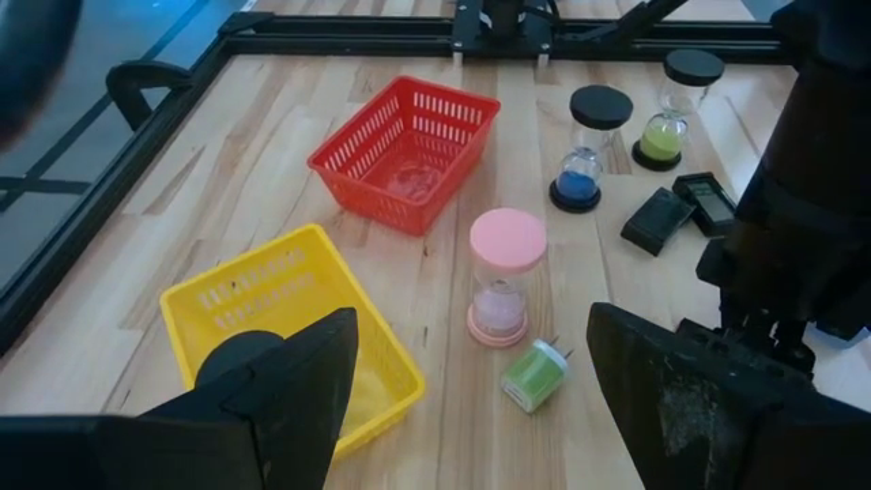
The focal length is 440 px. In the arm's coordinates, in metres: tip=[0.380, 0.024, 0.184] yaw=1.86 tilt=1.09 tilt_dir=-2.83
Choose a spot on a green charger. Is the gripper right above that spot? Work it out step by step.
Green charger: pixel (534, 374)
Where the gripper would land: below the image
Error right in the image ~ 0.041 m
Error up in the image ~ 0.067 m
Image right, in the arm's axes = (cos(yaw), sin(yaw)) = (cos(1.86), sin(1.86)) = (-0.285, 0.958)
Image up, in the arm's axes = (-sin(yaw), cos(yaw)) = (-0.958, -0.285)
Move = error right * image right + error up * image up = 0.041 * (-0.285, 0.958) + 0.067 * (-0.958, -0.285) = (-0.076, 0.020) m
Target = tip + move = (0.380, 0.024) + (-0.076, 0.020) = (0.304, 0.044) m
Distance to move = sqrt((-0.076)**2 + 0.020**2) = 0.079 m
Lined up (within 0.02 m)? 0.079 >= 0.02, so no
